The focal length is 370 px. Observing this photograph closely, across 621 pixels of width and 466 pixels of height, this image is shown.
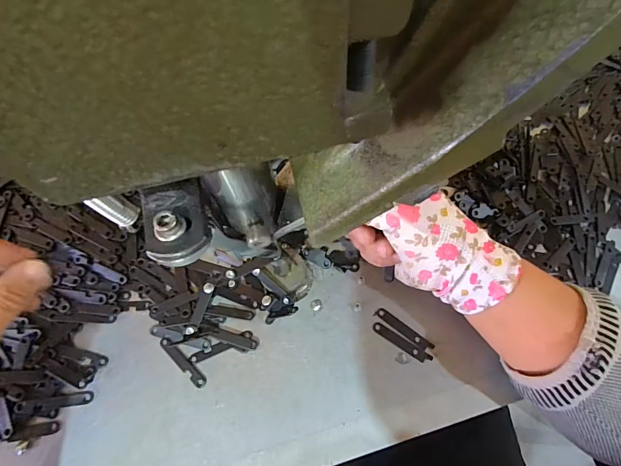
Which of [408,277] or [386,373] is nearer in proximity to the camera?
[408,277]

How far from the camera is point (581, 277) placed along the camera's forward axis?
31.6 cm

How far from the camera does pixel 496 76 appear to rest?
0.326 feet

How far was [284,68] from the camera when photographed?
7.7 cm

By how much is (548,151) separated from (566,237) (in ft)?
0.312

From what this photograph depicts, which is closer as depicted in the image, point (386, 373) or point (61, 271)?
point (386, 373)

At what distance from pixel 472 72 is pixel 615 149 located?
38.5 cm

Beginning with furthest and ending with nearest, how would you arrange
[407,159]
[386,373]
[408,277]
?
1. [386,373]
2. [408,277]
3. [407,159]

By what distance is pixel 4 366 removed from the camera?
322 mm

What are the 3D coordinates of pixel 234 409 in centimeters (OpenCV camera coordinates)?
(-5.7, 13.7, 30.2)

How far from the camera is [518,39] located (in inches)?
3.72

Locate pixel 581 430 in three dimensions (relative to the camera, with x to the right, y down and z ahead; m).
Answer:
(0.184, 0.134, 0.237)

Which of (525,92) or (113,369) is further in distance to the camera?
(113,369)

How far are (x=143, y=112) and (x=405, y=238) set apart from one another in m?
0.190

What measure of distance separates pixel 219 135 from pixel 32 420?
0.328 metres

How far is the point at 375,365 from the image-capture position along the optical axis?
30.4 centimetres

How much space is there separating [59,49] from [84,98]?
0.035 ft

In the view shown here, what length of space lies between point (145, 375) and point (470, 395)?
25.9 centimetres

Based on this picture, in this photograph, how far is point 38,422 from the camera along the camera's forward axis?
1.011 feet

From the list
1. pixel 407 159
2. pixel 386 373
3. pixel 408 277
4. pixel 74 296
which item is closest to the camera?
pixel 407 159

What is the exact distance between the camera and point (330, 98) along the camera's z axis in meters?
0.088

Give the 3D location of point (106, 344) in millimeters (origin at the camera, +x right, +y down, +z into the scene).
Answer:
(-165, 91, 329)

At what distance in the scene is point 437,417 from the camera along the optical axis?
0.935 feet
